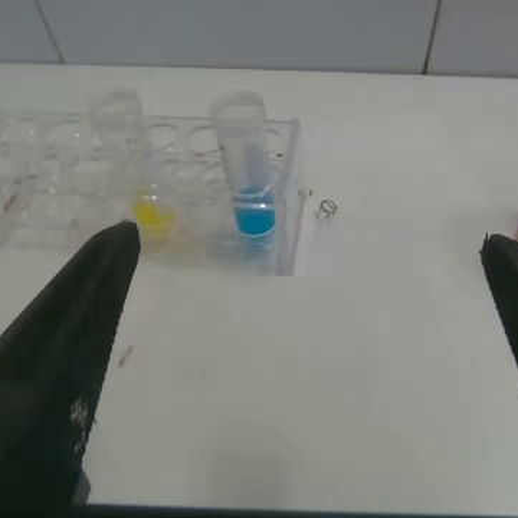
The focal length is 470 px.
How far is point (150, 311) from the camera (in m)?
0.327
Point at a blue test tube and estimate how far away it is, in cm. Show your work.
Pixel: (238, 108)
Edge pixels: (224, 171), (269, 162)
Apparent span = sqrt((269 - 224)**2 + (171 - 162)**2) = 46 px
Actual span ~ 2.8 cm
Distance from the camera = focal length * actual span / apparent span = 470 * 2.8 / 46 = 28.6 cm
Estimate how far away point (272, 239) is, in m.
0.337
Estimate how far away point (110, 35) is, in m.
0.493
